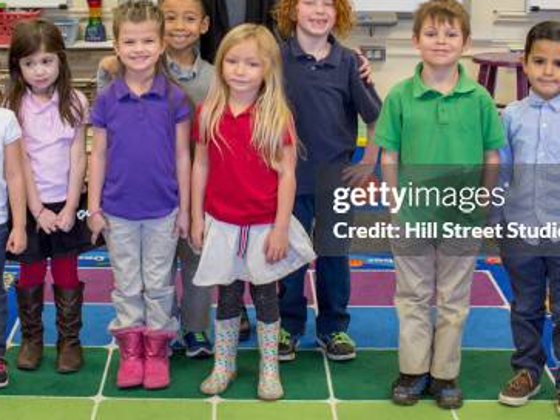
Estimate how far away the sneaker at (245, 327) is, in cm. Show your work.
Edges: (246, 308), (244, 341)
Real size parallel to the image plane: about 9.8 cm
Size in the image = sqrt((246 - 244)^2 + (341 - 308)^2) = 33 px
Focal length: about 940 px
Distance = focal length * real size / size in the image = 940 * 9.8 / 33 = 279.2 cm
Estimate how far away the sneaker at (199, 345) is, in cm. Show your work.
Edges: (184, 345), (212, 345)
Real size parallel to the image plane: about 8.0 cm
Size in the image = 212 - 184 = 28 px
Distance = focal length * real size / size in the image = 940 * 8.0 / 28 = 268.6 cm
